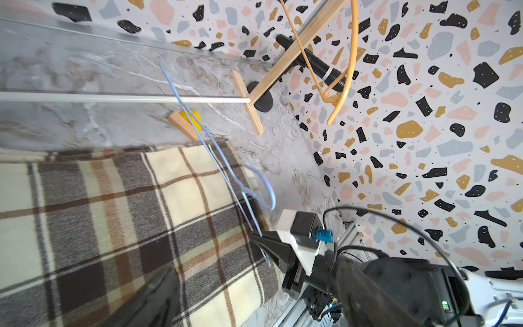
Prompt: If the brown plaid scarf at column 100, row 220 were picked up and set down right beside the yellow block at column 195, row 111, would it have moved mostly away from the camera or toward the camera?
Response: away from the camera

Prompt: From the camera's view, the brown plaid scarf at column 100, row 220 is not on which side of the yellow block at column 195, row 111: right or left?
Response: right

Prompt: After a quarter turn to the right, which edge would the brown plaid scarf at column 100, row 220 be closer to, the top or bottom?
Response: top

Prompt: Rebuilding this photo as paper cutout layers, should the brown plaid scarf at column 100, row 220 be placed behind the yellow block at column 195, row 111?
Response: no

